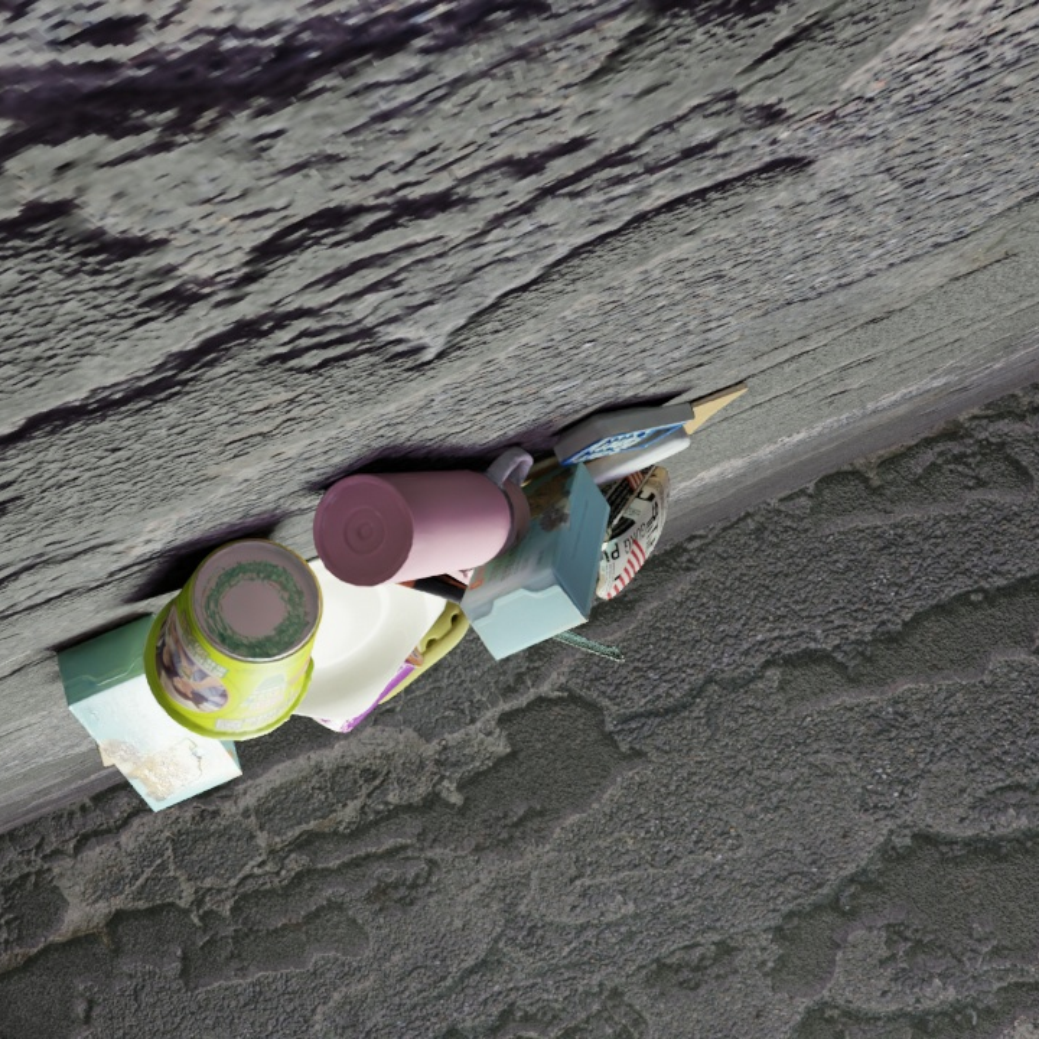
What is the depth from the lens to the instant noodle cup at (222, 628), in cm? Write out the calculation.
Edges: (238, 540), (237, 741)
Physical size across the line of sight: about 12.6 cm
Size in pixels = sqrt((238 - 237)^2 + (741 - 540)^2) = 201 px
Focal length: about 1320 px
Depth = focal length * physical size / size in pixels = 1320 * 12.6 / 201 = 82.7 cm
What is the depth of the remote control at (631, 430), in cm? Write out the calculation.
Edges: (553, 448), (693, 411)
Physical size across the line of sight: about 10.3 cm
Size in pixels = sqrt((693 - 553)^2 + (448 - 411)^2) = 145 px
Depth = focal length * physical size / size in pixels = 1320 * 10.3 / 145 = 93.8 cm
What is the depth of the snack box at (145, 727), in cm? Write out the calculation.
Edges: (93, 637), (196, 795)
Physical size across the line of sight: about 14.0 cm
Size in pixels = sqrt((196 - 93)^2 + (795 - 637)^2) = 189 px
Depth = focal length * physical size / size in pixels = 1320 * 14.0 / 189 = 97.8 cm
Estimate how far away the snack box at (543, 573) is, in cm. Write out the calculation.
Edges: (593, 482), (495, 659)
Physical size across the line of sight: about 14.6 cm
Size in pixels = sqrt((593 - 495)^2 + (659 - 482)^2) = 202 px
Depth = focal length * physical size / size in pixels = 1320 * 14.6 / 202 = 95.4 cm
